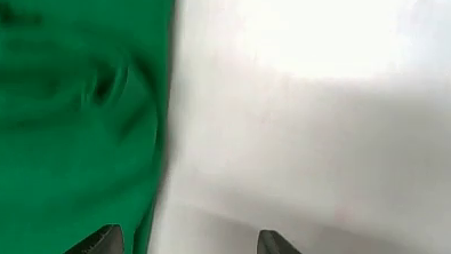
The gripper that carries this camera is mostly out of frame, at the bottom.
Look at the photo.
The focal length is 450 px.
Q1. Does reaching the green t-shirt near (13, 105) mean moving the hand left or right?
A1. Left

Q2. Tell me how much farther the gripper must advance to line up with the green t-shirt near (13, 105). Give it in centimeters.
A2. About 9.0 centimetres

